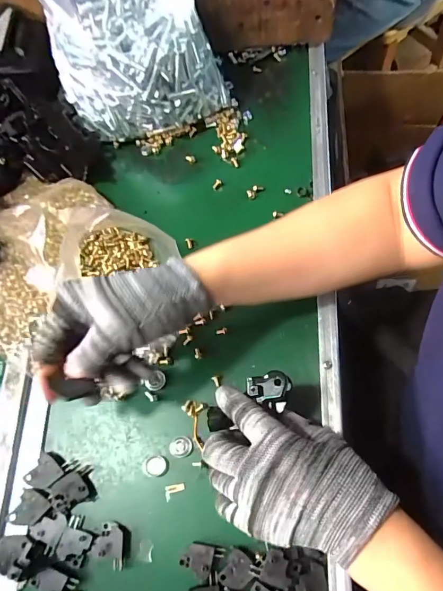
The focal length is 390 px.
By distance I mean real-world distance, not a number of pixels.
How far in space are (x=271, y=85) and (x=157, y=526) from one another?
1.593ft

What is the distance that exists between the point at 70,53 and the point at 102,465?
1.235ft

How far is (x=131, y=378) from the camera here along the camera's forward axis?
30.9 cm

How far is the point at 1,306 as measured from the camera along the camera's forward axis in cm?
40.4

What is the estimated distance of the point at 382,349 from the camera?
0.416m

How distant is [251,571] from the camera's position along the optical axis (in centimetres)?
27.8

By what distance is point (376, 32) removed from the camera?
82.4cm

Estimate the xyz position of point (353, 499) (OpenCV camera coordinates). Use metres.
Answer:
(0.086, 0.132, 0.224)

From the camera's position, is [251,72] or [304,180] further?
[251,72]

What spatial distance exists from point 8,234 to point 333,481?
376 millimetres

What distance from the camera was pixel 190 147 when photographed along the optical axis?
477mm

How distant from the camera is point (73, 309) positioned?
0.293 m

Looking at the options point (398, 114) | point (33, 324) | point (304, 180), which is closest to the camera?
point (33, 324)

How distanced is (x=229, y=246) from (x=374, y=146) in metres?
0.664

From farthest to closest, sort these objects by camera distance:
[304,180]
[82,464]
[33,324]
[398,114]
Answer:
[398,114] > [304,180] > [33,324] > [82,464]

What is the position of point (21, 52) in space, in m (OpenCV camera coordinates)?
(-0.196, -0.243, 0.493)

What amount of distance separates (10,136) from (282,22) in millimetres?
310

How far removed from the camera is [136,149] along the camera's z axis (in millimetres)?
487

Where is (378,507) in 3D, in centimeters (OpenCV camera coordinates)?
(10.2, 13.7, 22.1)

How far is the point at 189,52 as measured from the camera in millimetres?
430

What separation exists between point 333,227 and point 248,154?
19.0 cm

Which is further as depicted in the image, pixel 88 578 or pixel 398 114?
pixel 398 114

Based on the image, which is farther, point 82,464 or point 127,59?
point 127,59
